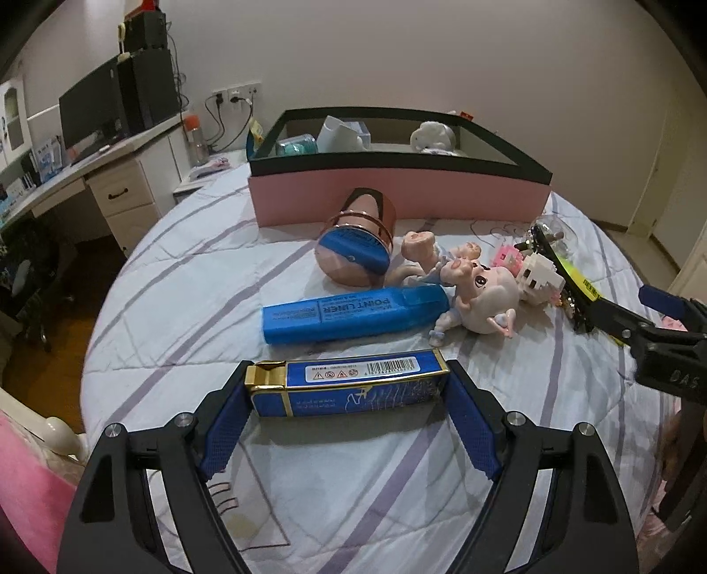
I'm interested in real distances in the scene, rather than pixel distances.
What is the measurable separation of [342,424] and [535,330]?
5.11 inches

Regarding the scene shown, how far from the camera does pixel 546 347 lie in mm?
132

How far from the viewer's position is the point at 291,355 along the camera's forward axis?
5.21 inches

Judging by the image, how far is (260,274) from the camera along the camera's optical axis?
0.565 ft

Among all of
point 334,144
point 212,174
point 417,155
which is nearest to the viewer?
point 417,155

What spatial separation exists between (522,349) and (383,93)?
4.359 ft

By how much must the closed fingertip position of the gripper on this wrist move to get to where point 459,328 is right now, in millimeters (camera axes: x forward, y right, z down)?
(14, 64, -13)

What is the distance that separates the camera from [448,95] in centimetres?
104.2

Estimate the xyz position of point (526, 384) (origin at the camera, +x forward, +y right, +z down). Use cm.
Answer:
(11.7, 9.7, 5.1)

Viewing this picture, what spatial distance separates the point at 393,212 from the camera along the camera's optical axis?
0.176 metres

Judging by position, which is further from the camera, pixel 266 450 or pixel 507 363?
pixel 507 363

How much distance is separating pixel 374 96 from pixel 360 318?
131.1 centimetres

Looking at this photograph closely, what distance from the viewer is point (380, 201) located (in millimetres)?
170

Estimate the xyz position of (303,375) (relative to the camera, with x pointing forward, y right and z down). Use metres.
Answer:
(0.100, -0.017, 0.032)

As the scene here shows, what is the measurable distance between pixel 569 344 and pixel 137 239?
1.277 m

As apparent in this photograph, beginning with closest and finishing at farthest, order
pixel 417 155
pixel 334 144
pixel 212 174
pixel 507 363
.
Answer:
pixel 507 363 < pixel 417 155 < pixel 334 144 < pixel 212 174

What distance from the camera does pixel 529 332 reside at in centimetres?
14.0

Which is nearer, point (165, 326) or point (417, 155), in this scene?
point (165, 326)

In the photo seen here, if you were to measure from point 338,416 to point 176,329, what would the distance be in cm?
10.7

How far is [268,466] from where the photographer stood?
0.093m

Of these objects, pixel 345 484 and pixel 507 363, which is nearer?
pixel 345 484

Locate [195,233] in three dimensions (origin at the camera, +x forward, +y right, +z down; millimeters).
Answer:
(206, -130, -49)

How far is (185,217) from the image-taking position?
225 millimetres

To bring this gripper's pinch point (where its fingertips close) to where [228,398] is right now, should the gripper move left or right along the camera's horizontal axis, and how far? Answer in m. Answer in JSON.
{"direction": "left", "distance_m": 0.041}

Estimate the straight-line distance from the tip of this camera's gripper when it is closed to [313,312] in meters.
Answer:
0.030

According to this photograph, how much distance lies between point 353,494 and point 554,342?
14.5 cm

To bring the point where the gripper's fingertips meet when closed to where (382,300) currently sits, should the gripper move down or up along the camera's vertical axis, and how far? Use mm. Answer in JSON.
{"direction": "up", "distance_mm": 30}
